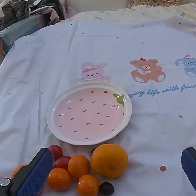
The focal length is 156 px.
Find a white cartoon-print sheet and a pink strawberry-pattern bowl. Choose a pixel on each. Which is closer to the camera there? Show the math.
White cartoon-print sheet: pixel (174, 113), depth ≈ 33.1 cm
Pink strawberry-pattern bowl: pixel (89, 114), depth ≈ 37.1 cm
Comparison: 33.1 < 37.1
Closer to the camera: white cartoon-print sheet
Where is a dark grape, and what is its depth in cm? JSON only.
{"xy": [106, 188], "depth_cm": 22.1}
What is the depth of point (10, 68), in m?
0.470
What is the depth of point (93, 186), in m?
0.211
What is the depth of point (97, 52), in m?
0.575
